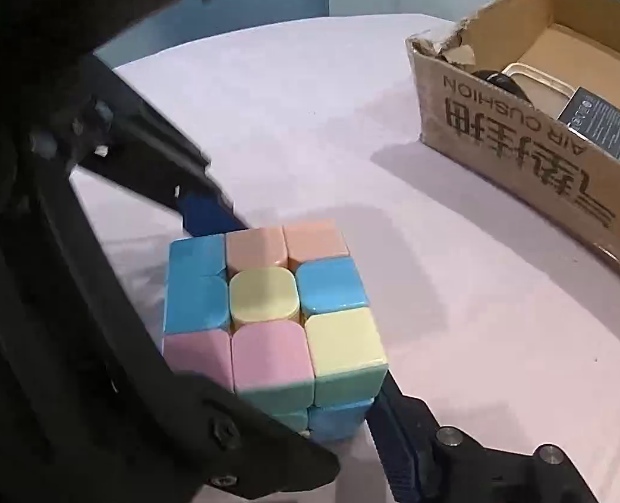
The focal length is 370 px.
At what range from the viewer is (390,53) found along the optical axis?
0.423m

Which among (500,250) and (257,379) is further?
(500,250)

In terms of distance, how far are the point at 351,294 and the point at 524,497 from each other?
0.207 feet

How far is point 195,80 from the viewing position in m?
0.345

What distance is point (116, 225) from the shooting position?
17.5cm

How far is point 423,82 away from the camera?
0.583 feet

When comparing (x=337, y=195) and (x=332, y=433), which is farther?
(x=337, y=195)

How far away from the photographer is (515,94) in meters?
0.178

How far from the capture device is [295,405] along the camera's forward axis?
0.250 ft

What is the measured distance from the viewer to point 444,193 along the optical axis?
0.629 ft

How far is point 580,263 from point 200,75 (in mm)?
386

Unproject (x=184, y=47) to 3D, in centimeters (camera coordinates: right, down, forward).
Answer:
(-18.6, -32.2, 48.4)

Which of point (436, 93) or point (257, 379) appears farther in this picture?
point (436, 93)

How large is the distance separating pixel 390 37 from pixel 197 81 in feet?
1.121

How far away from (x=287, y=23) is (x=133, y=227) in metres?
0.601

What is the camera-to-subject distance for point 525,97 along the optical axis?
18.0cm

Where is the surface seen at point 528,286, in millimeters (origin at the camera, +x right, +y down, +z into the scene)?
(100, 15, 145)

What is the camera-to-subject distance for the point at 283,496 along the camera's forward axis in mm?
88

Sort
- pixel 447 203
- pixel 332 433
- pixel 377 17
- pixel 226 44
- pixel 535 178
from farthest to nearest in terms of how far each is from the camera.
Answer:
pixel 377 17 > pixel 226 44 > pixel 447 203 > pixel 535 178 > pixel 332 433

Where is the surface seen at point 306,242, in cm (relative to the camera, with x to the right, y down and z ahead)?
(-0.1, -0.2, 10.0)

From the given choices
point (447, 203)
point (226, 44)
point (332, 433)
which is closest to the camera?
point (332, 433)

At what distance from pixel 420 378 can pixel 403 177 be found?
12.2 cm

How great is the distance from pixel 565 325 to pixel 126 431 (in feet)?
0.532
